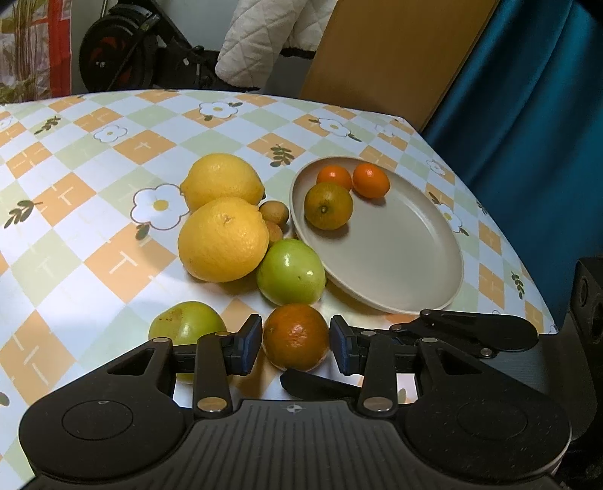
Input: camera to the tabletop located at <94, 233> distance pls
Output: 18.8cm
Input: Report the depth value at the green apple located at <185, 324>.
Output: 13.6cm
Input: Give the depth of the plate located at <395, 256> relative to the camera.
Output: 27.0cm
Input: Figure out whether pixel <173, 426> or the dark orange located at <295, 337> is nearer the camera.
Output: Pixel <173, 426>
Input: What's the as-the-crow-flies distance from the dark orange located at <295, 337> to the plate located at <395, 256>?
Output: 16.5cm
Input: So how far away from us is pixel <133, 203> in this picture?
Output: 21.7cm
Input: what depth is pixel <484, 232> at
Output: 37.7cm
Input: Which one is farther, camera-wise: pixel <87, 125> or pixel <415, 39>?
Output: Pixel <415, 39>
